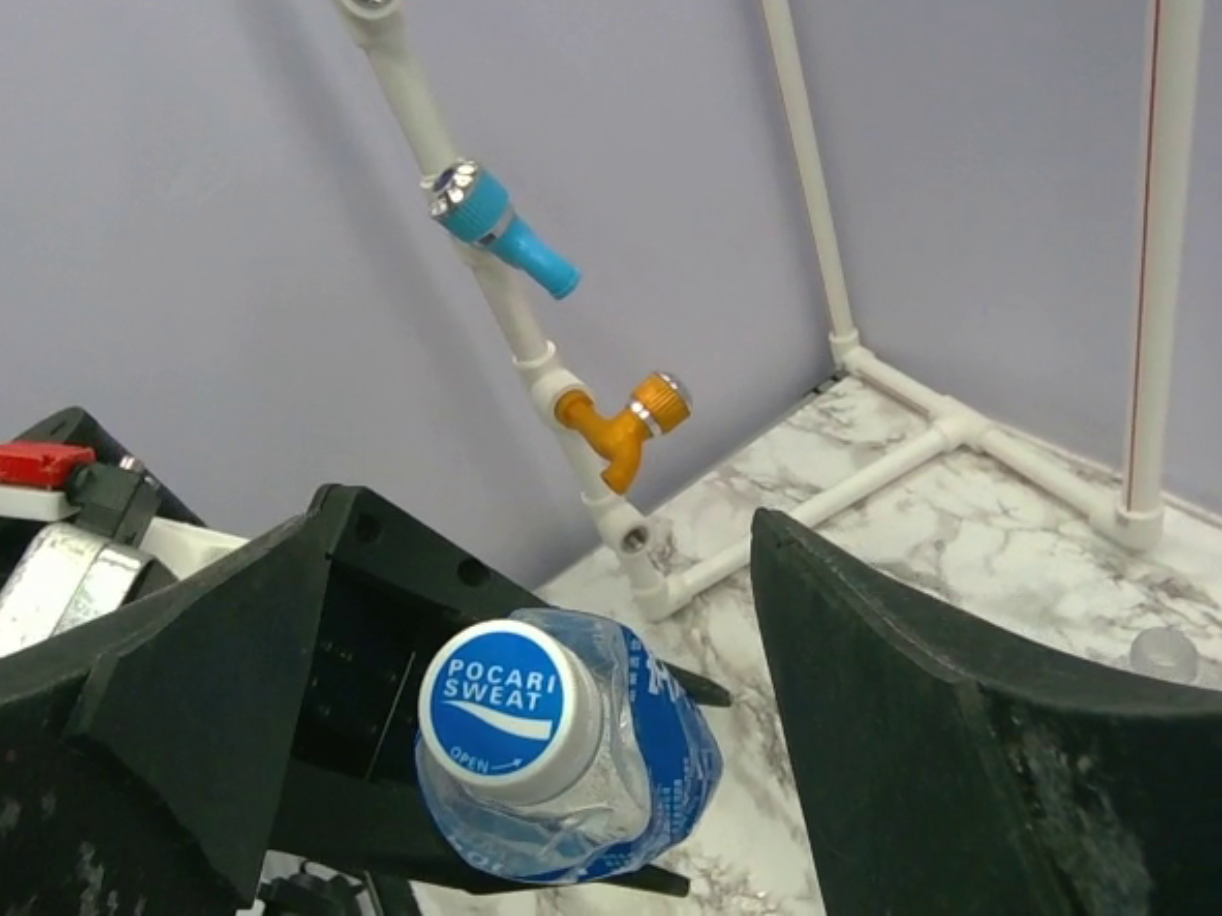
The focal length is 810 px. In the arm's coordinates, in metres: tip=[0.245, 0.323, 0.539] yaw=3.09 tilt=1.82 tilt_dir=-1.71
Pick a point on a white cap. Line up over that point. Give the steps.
White cap: pixel (507, 699)
Where the gripper would land: (609, 685)
Offset right in the image ≈ -0.010 m
Offset up in the image ≈ -0.024 m
Image right, in the arm's axes = (cos(yaw), sin(yaw)) = (cos(3.09), sin(3.09)) = (-0.999, 0.052)
Image up, in the arm's axes = (-sin(yaw), cos(yaw)) = (-0.052, -0.999)
Move = offset right × image right + offset up × image up = -0.010 × (-0.999, 0.052) + (-0.024) × (-0.052, -0.999) = (0.011, 0.023) m
Target = tip + move = (0.245, 0.323) + (0.011, 0.023) = (0.256, 0.346) m
Distance to move = √(0.011² + 0.023²) = 0.025 m
Lined up before the move (within 0.02 m)? 0.025 ≥ 0.02, so no
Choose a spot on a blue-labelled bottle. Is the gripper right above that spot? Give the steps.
Blue-labelled bottle: pixel (567, 759)
Where the gripper would land: (609, 685)
Offset right in the image ≈ -0.003 m
Offset up in the image ≈ -0.029 m
Image right, in the arm's axes = (cos(yaw), sin(yaw)) = (cos(3.09), sin(3.09)) = (-0.999, 0.052)
Image up, in the arm's axes = (-sin(yaw), cos(yaw)) = (-0.052, -0.999)
Move = offset right × image right + offset up × image up = -0.003 × (-0.999, 0.052) + (-0.029) × (-0.052, -0.999) = (0.005, 0.029) m
Target = tip + move = (0.245, 0.323) + (0.005, 0.029) = (0.250, 0.352) m
Distance to move = √(0.005² + 0.029²) = 0.029 m
Lined up (within 0.02 m)? 0.029 ≥ 0.02, so no
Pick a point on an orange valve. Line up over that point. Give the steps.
Orange valve: pixel (658, 408)
Where the gripper would land: (609, 685)
Offset right in the image ≈ 0.002 m
Offset up in the image ≈ 0.333 m
Image right, in the arm's axes = (cos(yaw), sin(yaw)) = (cos(3.09), sin(3.09)) = (-0.999, 0.052)
Image up, in the arm's axes = (-sin(yaw), cos(yaw)) = (-0.052, -0.999)
Move = offset right × image right + offset up × image up = 0.002 × (-0.999, 0.052) + 0.333 × (-0.052, -0.999) = (-0.019, -0.333) m
Target = tip + move = (0.245, 0.323) + (-0.019, -0.333) = (0.226, -0.010) m
Distance to move = √((-0.019)² + (-0.333)²) = 0.334 m
Lined up before the move (within 0.02 m)? 0.334 ≥ 0.02, so no
